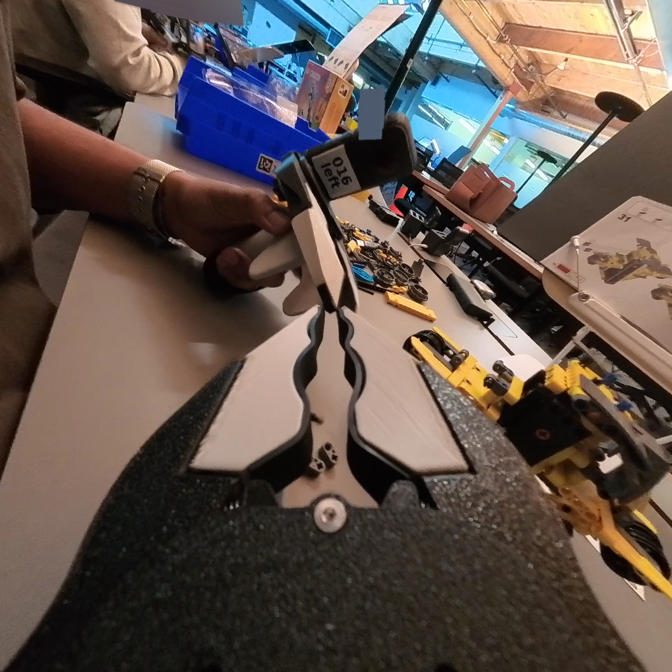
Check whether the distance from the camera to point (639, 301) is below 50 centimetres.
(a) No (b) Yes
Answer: b
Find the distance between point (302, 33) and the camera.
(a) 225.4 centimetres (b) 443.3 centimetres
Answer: b
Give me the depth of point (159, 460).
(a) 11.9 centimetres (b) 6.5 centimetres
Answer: b
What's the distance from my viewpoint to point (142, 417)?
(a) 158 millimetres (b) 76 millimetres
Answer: a
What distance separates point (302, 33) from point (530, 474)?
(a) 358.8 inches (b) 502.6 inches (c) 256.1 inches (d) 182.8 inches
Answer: c
